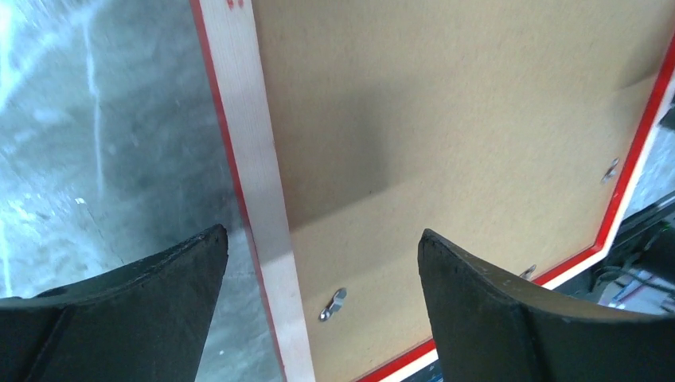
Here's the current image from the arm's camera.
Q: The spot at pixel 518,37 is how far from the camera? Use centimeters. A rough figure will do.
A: 18 centimeters.
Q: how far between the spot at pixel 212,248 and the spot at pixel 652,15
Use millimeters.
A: 303 millimeters.
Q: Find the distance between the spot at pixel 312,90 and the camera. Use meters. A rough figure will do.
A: 0.14 meters.
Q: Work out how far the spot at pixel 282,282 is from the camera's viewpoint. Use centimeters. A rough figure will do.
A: 16 centimeters.
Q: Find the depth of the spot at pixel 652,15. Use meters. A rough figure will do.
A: 0.22 meters.
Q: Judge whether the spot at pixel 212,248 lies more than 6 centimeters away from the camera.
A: Yes.
